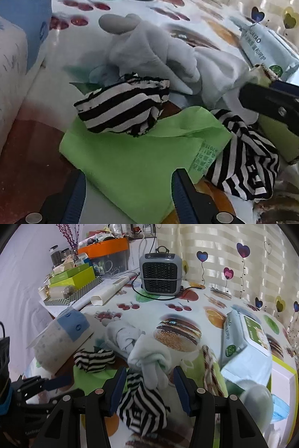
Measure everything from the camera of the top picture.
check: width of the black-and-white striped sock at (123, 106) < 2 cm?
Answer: Nope
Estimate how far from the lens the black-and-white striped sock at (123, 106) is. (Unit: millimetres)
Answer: 122 mm
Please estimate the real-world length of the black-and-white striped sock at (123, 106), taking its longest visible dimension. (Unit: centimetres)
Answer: 4.9 cm
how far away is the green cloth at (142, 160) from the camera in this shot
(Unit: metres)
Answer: 0.143 m
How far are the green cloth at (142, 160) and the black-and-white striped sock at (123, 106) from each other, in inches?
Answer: 1.6 in
